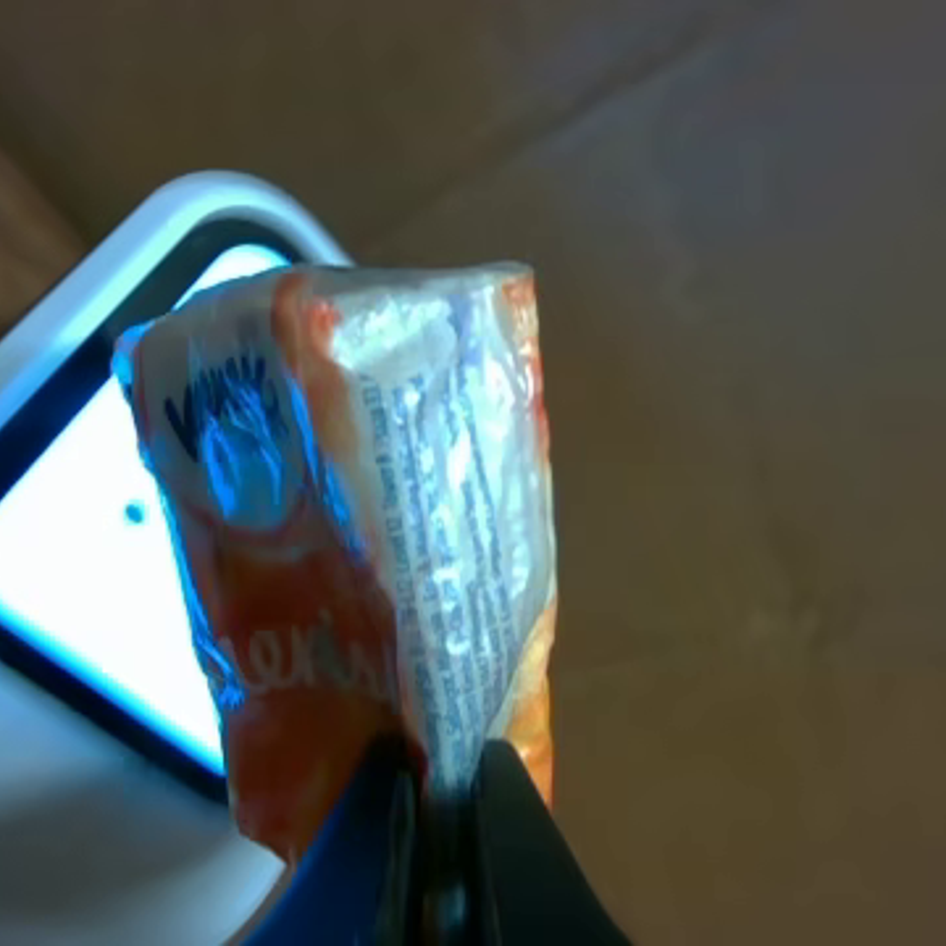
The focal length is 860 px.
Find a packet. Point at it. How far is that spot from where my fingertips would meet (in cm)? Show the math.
Where the fingertips would meet: at (450, 782), depth ≈ 9.5 cm
Packet: at (335, 384), depth ≈ 7.7 cm
Ahead = object depth − fingertip depth = 7.7 − 9.5 = -1.8 cm
Right of the fingertips ≈ -1.0 cm
Down from the fingertips ≈ -4.3 cm
Total distance = √(ahead² + right² + down²) = √((-1.8)² + (-1.0)² + (-4.3)²) = 4.8 cm
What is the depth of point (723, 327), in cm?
19.4
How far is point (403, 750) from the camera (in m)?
0.09
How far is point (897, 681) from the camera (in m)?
0.23
